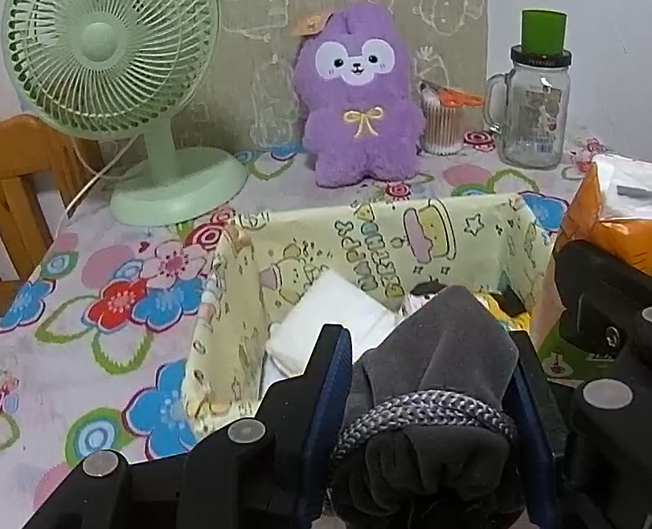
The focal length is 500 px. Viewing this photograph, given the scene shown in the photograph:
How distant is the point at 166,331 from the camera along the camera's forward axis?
1.271ft

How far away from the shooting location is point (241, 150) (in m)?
0.674

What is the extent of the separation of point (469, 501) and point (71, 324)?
0.412 meters

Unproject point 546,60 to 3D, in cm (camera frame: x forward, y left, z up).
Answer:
(47.0, -23.7, 22.3)

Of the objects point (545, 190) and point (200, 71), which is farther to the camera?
point (545, 190)

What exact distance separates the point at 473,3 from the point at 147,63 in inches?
16.67

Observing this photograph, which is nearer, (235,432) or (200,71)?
(235,432)

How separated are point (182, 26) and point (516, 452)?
0.424 meters

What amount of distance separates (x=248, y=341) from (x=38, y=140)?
0.527m

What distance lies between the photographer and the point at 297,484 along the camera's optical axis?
72mm

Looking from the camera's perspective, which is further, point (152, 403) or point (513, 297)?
point (152, 403)

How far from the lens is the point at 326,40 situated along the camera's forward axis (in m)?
0.536

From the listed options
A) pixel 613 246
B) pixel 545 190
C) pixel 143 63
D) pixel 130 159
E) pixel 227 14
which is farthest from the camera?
pixel 130 159

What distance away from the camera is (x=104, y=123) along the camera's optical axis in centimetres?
43.1

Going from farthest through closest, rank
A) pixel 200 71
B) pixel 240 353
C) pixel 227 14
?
1. pixel 227 14
2. pixel 200 71
3. pixel 240 353

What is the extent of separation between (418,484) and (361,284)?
0.851 ft

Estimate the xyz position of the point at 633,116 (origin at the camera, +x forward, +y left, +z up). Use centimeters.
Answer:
(65.3, -48.4, 23.1)

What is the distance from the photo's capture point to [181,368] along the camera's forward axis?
0.352 meters

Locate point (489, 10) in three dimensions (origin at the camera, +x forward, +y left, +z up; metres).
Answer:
(0.568, -0.207, 0.338)

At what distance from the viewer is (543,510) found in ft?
0.213

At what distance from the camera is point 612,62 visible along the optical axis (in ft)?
1.977

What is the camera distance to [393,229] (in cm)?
32.0

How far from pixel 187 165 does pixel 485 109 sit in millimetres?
389
